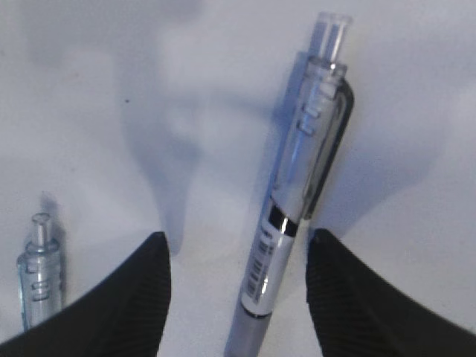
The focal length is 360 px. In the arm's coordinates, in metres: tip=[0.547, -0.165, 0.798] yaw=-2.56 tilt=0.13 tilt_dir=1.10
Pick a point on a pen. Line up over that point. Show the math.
Pen: pixel (323, 108)
Spot straight below the gripper: (236, 234)
Error right in the image ~ 0.024 m
Error up in the image ~ 0.047 m
Image right, in the arm's axes = (cos(yaw), sin(yaw)) = (cos(-2.56), sin(-2.56)) = (-0.836, -0.549)
Image up, in the arm's axes = (-sin(yaw), cos(yaw)) = (0.549, -0.836)
Move = error right * image right + error up * image up = 0.024 * (-0.836, -0.549) + 0.047 * (0.549, -0.836) = (0.006, -0.052) m
Target = tip + move = (0.547, -0.165) + (0.006, -0.052) = (0.553, -0.217) m
Length of the move = sqrt(0.006**2 + (-0.052)**2) = 0.052 m
Lined up already (within 0.02 m)? 0.052 >= 0.02, so no
